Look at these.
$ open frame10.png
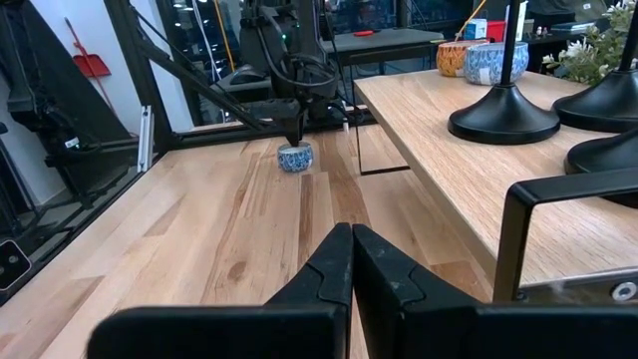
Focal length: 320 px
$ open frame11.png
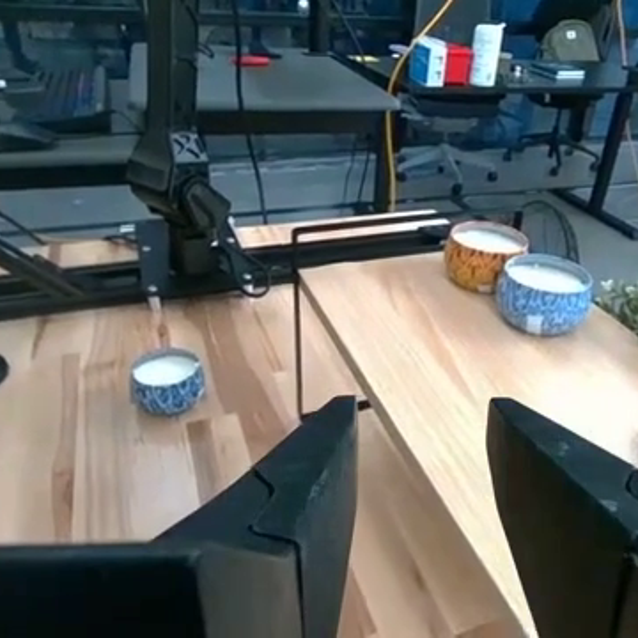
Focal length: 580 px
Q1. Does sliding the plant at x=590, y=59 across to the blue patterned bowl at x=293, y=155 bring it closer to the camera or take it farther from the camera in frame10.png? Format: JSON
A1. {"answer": "farther"}

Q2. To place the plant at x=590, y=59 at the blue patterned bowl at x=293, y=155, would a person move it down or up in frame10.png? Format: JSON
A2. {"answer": "down"}

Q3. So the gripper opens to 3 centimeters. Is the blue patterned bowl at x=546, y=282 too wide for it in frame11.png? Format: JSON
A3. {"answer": true}

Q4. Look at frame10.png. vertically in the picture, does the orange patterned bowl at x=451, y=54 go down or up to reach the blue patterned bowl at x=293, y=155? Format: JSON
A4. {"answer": "down"}

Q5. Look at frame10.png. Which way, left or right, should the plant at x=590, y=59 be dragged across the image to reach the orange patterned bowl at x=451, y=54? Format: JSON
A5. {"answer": "left"}

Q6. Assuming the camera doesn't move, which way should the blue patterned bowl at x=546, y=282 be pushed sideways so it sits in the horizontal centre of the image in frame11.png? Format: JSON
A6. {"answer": "left"}

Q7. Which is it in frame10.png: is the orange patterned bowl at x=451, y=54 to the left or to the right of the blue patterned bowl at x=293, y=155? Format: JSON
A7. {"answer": "right"}

